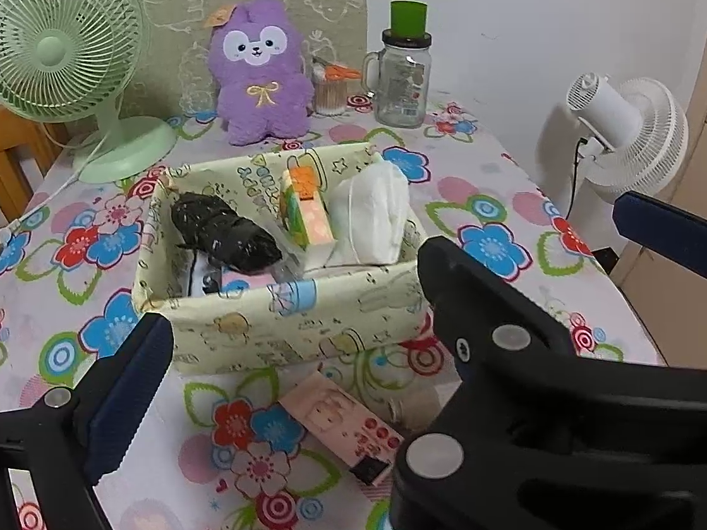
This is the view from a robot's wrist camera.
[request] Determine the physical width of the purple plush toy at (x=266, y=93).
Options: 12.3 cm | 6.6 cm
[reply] 12.3 cm
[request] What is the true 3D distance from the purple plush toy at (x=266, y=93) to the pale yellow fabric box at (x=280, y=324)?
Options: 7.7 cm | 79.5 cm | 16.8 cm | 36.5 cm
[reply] 36.5 cm
